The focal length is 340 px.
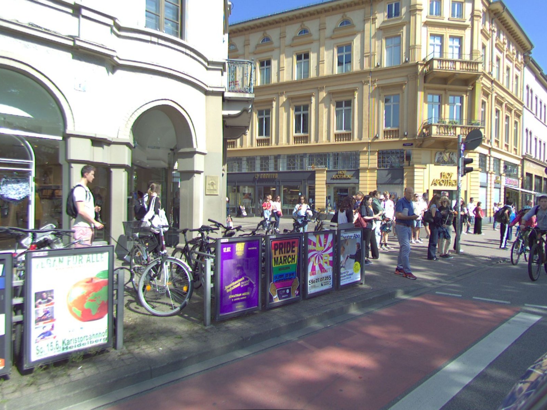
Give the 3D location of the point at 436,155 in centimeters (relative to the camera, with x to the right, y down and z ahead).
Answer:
(1130, -329, 2376)

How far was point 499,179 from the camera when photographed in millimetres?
27165

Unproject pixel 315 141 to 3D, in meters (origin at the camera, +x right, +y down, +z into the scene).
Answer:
(3.24, -4.75, 26.46)

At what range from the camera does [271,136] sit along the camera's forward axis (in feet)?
91.8

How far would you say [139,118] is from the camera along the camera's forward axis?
337 inches

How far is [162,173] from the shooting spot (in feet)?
50.4

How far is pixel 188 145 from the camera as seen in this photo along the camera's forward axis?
9267 millimetres

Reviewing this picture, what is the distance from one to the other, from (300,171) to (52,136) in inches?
805

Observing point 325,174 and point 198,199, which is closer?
point 198,199

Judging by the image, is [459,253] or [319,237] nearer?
[319,237]

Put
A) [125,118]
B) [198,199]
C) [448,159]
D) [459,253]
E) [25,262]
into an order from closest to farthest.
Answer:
[25,262] → [125,118] → [198,199] → [459,253] → [448,159]

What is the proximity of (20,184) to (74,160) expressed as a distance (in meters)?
1.39

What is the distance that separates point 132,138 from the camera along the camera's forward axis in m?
9.04

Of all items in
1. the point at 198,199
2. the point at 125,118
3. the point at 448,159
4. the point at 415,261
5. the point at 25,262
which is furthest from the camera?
the point at 448,159

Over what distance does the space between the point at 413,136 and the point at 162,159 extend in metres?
17.3

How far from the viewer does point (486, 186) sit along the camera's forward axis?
84.4ft

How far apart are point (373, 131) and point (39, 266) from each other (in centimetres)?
2244

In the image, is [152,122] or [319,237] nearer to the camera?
[319,237]

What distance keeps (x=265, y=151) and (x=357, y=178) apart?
7.95m

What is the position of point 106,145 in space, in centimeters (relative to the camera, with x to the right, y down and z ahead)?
(-385, -132, 771)

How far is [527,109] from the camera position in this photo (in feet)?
107

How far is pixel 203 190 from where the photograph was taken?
985cm

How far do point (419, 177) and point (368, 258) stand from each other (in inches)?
674
